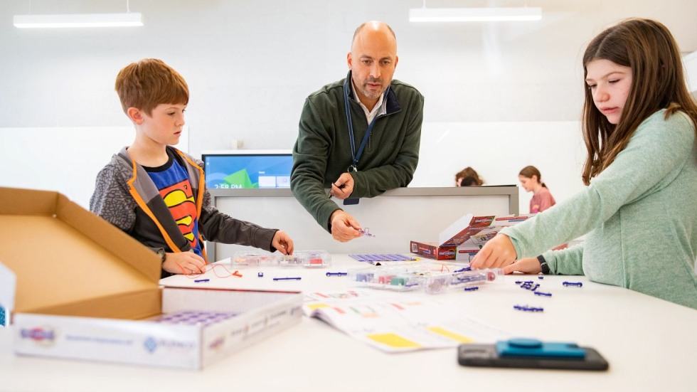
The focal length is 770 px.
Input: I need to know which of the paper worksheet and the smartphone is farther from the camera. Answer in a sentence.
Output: The paper worksheet is the more distant one.
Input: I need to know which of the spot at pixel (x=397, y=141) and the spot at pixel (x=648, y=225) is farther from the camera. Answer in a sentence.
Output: The spot at pixel (x=397, y=141) is the more distant one.
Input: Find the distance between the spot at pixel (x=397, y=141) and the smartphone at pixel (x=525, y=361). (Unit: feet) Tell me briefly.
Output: 4.6 feet or so.
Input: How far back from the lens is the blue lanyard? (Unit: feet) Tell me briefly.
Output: 7.1 feet.
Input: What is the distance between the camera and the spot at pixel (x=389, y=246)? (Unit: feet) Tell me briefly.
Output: Maybe 7.0 feet.
